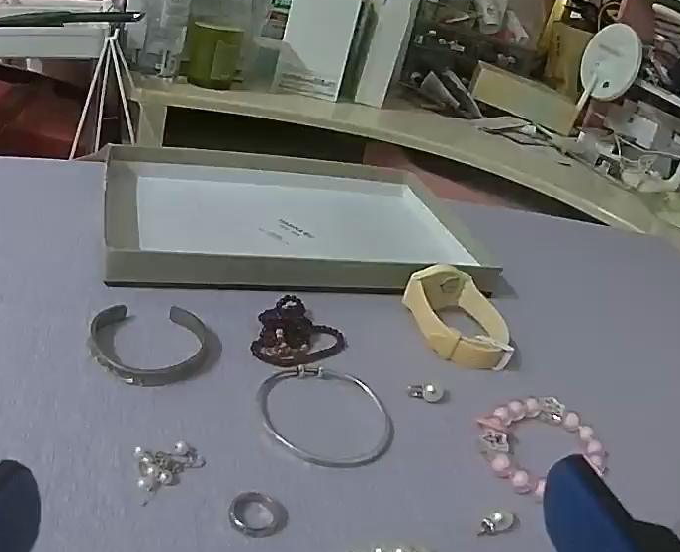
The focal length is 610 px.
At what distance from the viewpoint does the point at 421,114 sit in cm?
106.1

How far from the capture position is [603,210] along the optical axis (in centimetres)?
85.0

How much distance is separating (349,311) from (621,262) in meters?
0.381

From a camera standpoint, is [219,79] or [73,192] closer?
[73,192]

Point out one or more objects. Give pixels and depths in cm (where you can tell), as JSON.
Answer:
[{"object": "pink bead bracelet", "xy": [536, 439]}, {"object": "ring", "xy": [256, 513]}, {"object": "dark red bead strand", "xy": [294, 333]}, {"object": "thin silver bangle", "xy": [325, 432]}, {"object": "grey cuff", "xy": [152, 346], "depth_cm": 33.0}, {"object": "shallow grey box tray", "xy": [279, 193], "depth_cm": 55.3}]

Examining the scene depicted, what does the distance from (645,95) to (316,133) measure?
70.4cm

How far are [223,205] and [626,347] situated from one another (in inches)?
14.14

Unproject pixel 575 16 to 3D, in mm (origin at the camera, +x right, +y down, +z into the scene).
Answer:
(541, -589, 1218)

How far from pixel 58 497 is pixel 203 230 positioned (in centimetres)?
26.6

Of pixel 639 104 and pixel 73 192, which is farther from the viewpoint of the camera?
pixel 639 104

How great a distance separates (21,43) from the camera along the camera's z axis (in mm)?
659

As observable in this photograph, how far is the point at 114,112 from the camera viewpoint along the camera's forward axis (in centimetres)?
77.1

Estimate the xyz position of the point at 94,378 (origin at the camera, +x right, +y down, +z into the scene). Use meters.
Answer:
(-0.127, 0.053, 0.295)

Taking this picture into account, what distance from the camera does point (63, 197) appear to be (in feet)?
1.506

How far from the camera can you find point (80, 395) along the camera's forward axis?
0.924 feet

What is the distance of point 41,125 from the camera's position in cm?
76.4

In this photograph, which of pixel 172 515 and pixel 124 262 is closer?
pixel 172 515

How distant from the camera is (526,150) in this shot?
1025 mm
